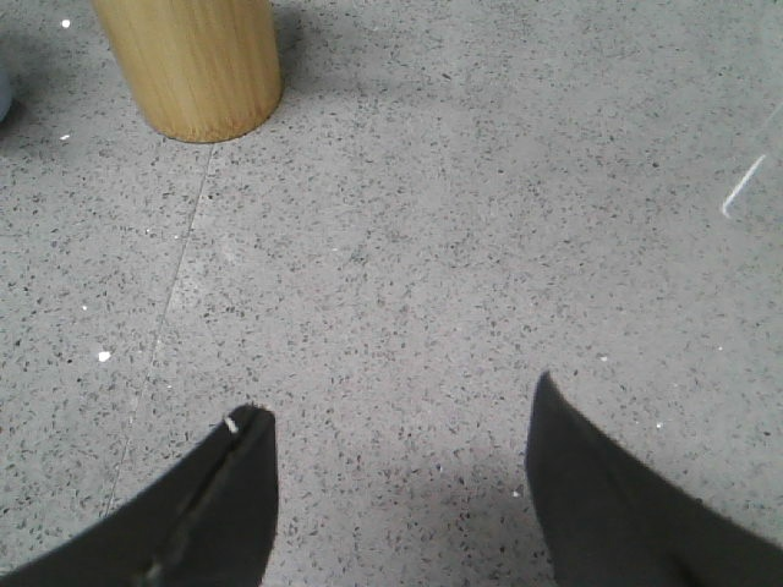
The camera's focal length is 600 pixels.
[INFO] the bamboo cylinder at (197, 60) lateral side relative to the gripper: left
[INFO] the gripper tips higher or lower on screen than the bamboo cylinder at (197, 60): lower
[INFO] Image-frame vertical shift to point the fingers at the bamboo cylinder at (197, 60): up
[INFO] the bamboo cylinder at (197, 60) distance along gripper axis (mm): 197
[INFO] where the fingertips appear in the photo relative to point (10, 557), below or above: above
